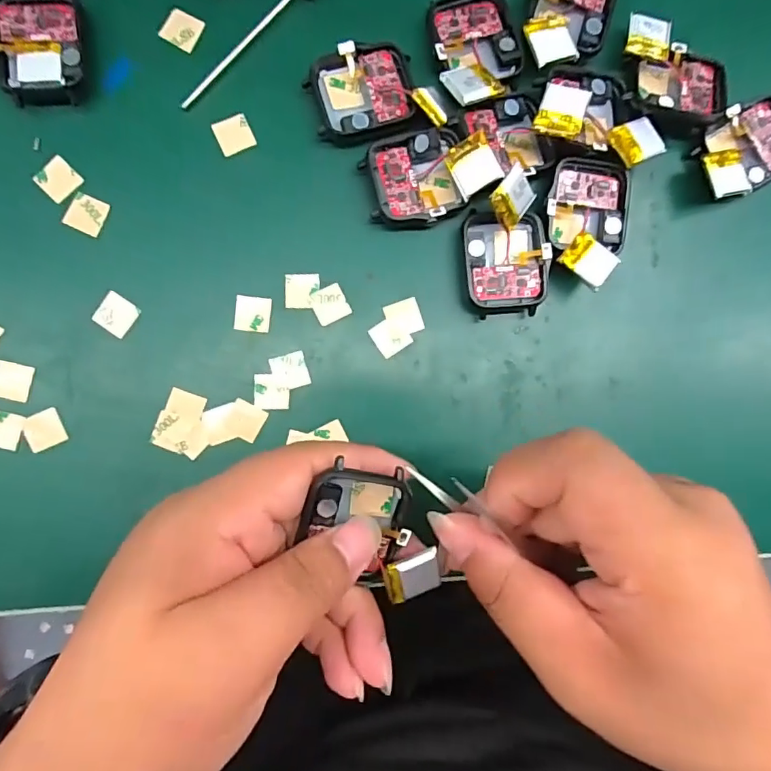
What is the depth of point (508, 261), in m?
0.229
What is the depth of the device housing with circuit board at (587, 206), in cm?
23.8
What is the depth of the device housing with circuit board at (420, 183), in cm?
22.9
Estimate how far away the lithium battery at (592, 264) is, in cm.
22.8
